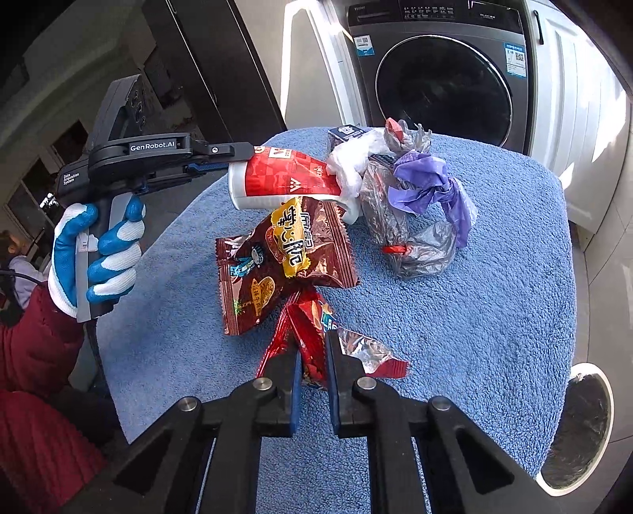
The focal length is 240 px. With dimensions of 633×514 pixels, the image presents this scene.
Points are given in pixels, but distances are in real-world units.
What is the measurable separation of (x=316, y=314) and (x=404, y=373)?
7.6 cm

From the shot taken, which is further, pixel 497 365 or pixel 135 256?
pixel 135 256

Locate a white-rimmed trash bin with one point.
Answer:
[582, 426]

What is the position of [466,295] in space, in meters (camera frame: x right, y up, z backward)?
(0.124, -0.016, -0.168)

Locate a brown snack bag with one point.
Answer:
(276, 260)

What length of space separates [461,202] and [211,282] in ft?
0.87

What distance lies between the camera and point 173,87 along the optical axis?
193.2cm

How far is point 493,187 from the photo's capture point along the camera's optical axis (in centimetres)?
22.8

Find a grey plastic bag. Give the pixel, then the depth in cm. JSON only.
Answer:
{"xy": [419, 248], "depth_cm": 18.2}

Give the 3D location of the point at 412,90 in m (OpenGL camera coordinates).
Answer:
(0.329, 0.612, -0.581)

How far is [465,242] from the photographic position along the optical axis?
0.593 feet

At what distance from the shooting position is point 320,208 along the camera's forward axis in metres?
0.15

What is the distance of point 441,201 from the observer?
172 millimetres

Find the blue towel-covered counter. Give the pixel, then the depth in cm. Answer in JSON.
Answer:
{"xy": [494, 316], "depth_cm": 15.0}

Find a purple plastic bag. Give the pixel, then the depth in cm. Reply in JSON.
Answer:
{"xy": [427, 182], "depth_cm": 16.0}

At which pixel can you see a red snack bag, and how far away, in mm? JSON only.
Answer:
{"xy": [312, 328], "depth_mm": 120}

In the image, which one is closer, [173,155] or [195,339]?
[173,155]

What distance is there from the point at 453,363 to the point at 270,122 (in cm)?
130.2

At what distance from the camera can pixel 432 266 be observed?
18.2 cm

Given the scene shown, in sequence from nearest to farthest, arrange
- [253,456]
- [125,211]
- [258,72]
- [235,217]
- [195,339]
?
[253,456] < [125,211] < [195,339] < [235,217] < [258,72]

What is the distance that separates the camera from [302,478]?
0.12 metres

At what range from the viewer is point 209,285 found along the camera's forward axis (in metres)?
0.26

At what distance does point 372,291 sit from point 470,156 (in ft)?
0.89
